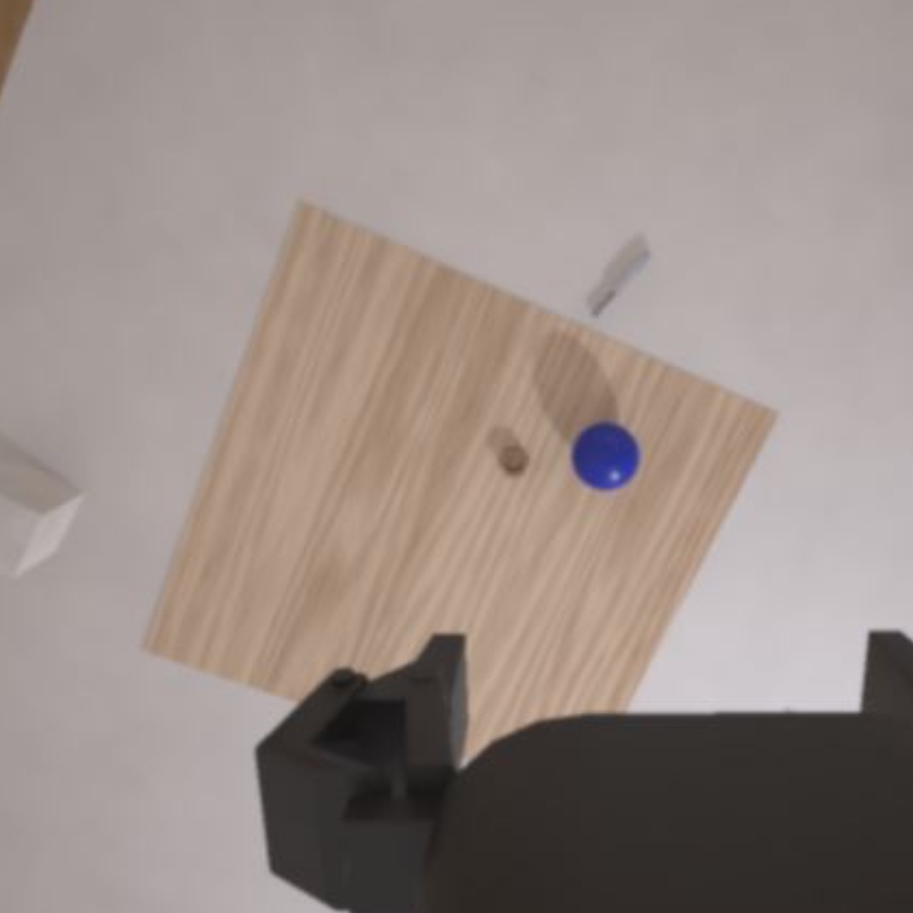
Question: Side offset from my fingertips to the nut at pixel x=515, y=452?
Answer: Maybe 1.8 in left.

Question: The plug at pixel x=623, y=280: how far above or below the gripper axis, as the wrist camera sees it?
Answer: 2.9 in up in the wrist view.

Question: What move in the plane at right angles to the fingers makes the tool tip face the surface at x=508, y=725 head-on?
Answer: Correction is 2.1 in left and 8.3 in down.

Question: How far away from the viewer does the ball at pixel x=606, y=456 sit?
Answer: I'd estimate 16.3 in.

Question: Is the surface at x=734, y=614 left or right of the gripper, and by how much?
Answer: 3.7 in right or so.

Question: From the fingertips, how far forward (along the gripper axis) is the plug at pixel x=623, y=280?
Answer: 11.4 in more.

